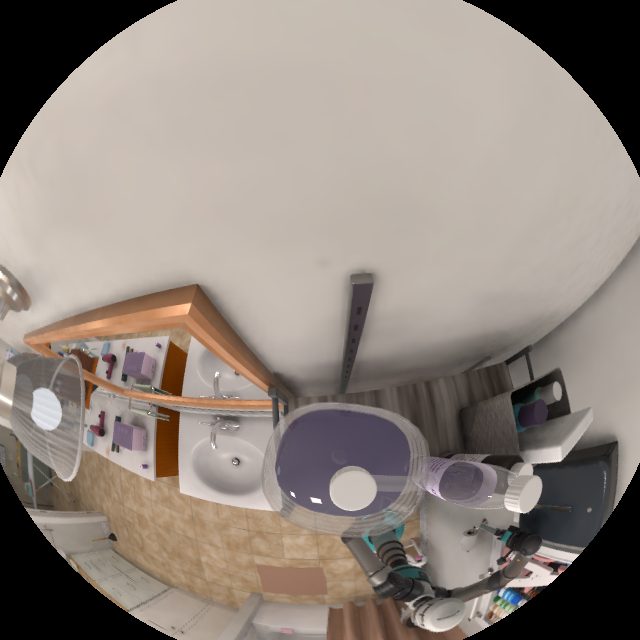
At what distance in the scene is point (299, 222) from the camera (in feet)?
0.39

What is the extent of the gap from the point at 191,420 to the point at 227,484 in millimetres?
401

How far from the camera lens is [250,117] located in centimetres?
6.1

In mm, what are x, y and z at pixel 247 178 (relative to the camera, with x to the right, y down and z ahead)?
(-38, -75, 90)

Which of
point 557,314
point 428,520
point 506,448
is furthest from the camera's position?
point 428,520

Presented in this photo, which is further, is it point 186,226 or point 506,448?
point 506,448

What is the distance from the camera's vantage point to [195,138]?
6.3cm

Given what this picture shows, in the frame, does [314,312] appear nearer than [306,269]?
No

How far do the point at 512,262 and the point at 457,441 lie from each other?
394 millimetres

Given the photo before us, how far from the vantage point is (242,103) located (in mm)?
54

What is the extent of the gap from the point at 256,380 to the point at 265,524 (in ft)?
6.29

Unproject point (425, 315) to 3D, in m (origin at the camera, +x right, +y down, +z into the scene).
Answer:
(0.125, -0.005, 0.228)

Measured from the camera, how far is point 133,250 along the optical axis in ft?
0.36

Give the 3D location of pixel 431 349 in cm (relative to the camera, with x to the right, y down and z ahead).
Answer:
(19.6, 5.2, 33.4)

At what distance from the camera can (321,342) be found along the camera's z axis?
10.58 inches

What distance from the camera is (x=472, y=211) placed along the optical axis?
0.352 feet

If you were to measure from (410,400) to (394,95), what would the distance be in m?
0.47

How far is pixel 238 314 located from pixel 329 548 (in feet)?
7.00

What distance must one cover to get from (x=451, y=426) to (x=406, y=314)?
1.110ft

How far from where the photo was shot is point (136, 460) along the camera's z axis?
0.76 m

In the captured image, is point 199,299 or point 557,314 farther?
point 557,314

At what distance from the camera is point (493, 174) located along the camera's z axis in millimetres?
79

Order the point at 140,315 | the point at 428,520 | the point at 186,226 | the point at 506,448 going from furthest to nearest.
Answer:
the point at 428,520 → the point at 506,448 → the point at 140,315 → the point at 186,226
